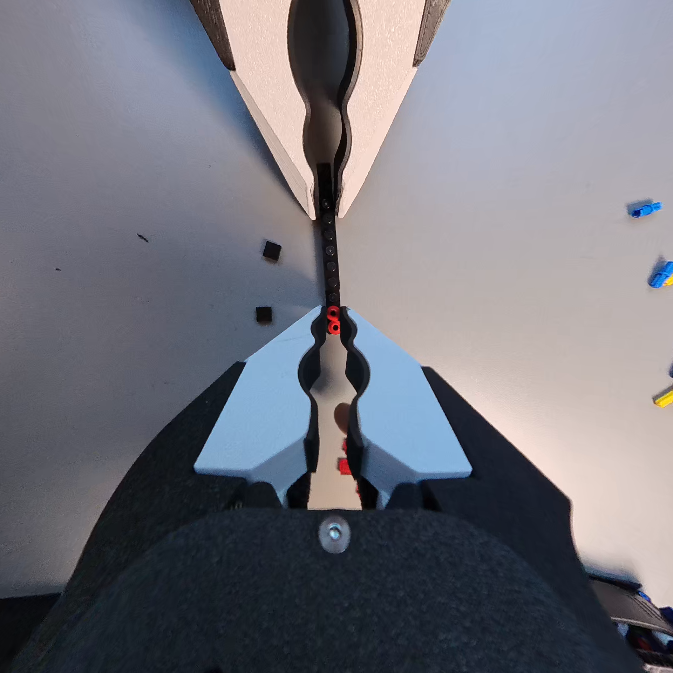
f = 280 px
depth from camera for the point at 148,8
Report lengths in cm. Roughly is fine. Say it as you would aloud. Thirteen centimetres
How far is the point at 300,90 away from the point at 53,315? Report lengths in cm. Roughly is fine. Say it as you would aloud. Sixteen centimetres
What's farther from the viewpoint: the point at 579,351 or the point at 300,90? The point at 579,351
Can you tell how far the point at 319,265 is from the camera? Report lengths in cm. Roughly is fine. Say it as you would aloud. Fifteen centimetres
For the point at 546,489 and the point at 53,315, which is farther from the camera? The point at 546,489
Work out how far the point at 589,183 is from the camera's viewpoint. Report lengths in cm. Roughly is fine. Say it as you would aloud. Sixteen centimetres
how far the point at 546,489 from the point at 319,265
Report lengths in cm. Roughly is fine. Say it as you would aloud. Nineteen centimetres
